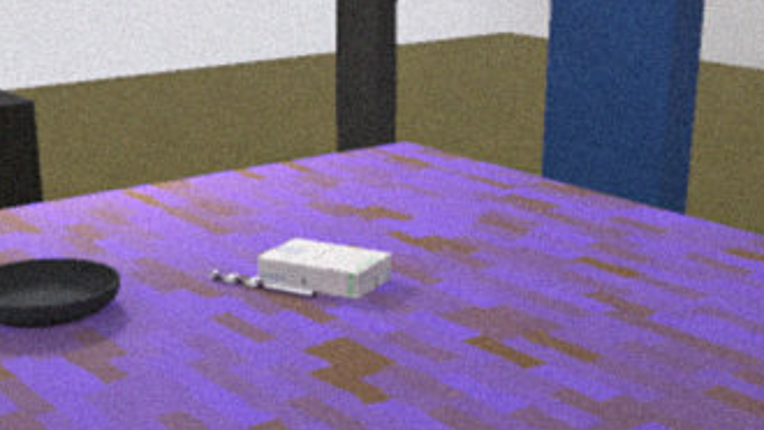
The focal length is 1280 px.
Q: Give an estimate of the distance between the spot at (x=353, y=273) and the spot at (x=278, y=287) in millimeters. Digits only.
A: 64
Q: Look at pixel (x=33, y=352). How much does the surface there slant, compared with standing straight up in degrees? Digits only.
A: 90
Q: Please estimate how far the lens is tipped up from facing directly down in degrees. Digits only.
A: 75
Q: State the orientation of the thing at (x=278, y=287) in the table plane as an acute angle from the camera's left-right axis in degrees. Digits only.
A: 28
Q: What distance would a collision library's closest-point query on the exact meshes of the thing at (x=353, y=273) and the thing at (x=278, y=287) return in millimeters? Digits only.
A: 8
